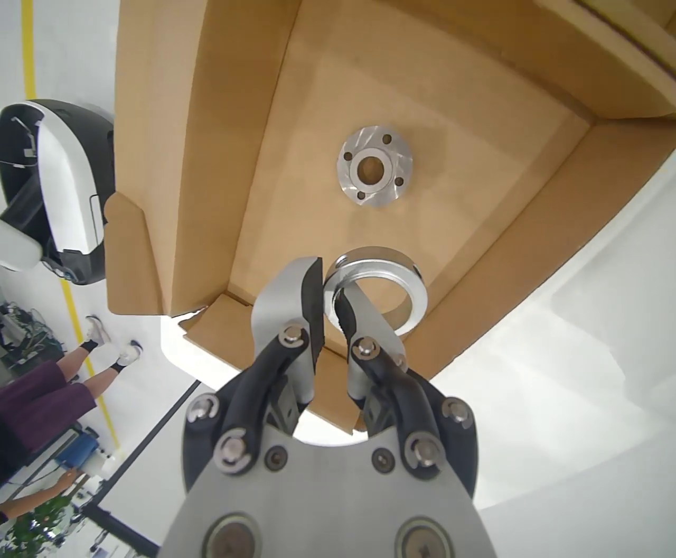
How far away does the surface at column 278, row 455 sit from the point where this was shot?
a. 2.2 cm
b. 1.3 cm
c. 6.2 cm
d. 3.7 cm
c. 6.2 cm
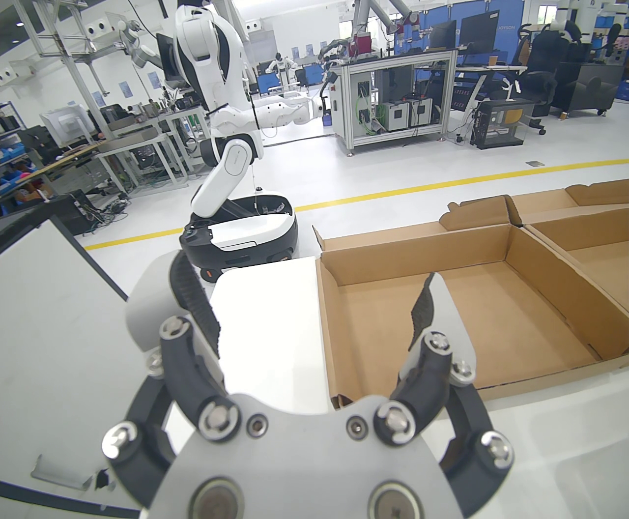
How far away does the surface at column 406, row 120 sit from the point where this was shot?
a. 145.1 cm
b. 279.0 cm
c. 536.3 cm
b. 279.0 cm
